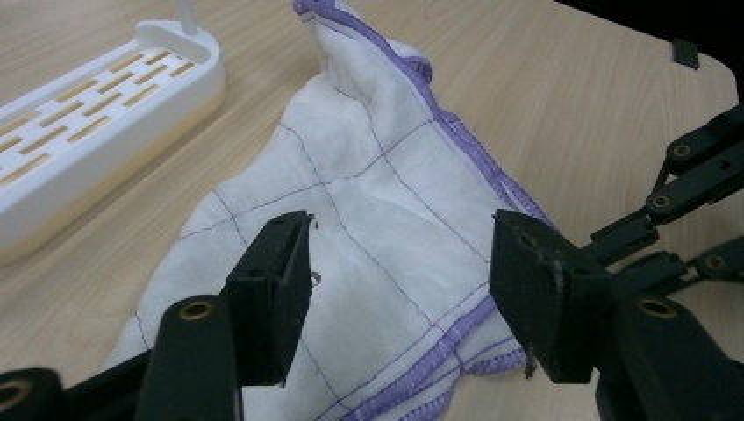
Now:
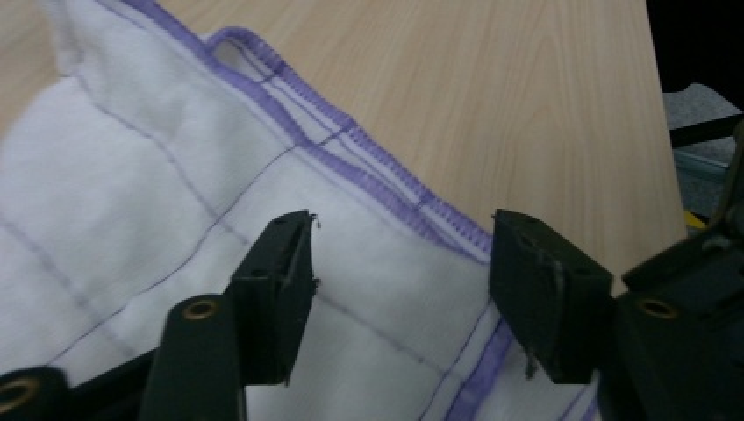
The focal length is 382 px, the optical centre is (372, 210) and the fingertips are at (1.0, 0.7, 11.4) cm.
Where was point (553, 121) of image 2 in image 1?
[659, 159]
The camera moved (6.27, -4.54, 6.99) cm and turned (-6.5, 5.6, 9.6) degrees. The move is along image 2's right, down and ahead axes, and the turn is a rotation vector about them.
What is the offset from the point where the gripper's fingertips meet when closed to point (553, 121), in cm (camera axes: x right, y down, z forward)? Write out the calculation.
Match in image 1: (659, 159)
Lens distortion: small
Corrected for the turn = (659, 159) rotated by (6.5, -5.6, -9.6) degrees = (596, 76)
Parallax in y = 76 - 121 = -45 px
Pixels from centre = 76 - 210 = -134 px
Depth = (focal length * move down - pixels from centre * move ahead) / parallax = (382 * (-4.54) - (-134) * 6.99) / (-45) = (-1734.28 - (-936.66)) / (-45) = -797.62 / (-45) = 17.7 cm
Right of the camera = (x - centre x) * depth / focal length = (553 - 372) * 17.7 / 382 = 8.4 cm
Down from the camera = (y - centre y) * depth / focal length = (121 - 210) * 17.7 / 382 = -4.1 cm
Offset = (right, down, depth) - fingertips = (8.4, -4.1, 17.7) - (1.0, 0.7, 11.4) = (7.4, -4.8, 6.3) cm
Between the fingers? no
